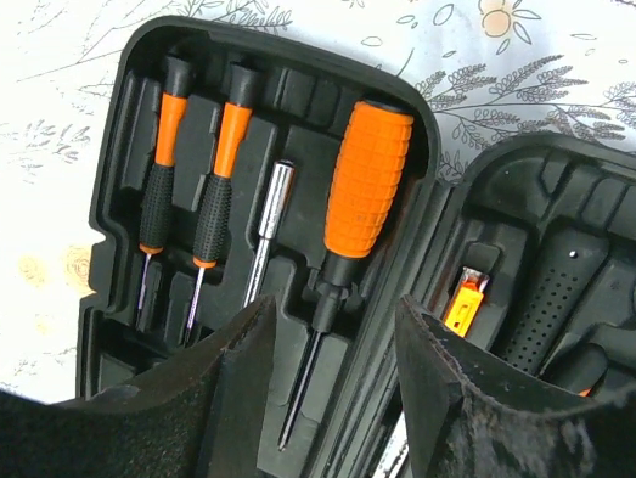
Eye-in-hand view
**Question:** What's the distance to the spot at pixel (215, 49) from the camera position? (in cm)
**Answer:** 20.7 centimeters

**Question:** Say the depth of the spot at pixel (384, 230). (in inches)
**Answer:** 7.9 inches

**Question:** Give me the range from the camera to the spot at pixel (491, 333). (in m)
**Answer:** 0.192 meters

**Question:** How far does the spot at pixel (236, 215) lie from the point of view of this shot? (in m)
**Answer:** 0.216 meters

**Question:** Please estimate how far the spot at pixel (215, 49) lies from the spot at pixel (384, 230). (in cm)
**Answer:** 10.6 centimeters

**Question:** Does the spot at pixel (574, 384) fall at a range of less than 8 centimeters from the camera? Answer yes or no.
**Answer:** No

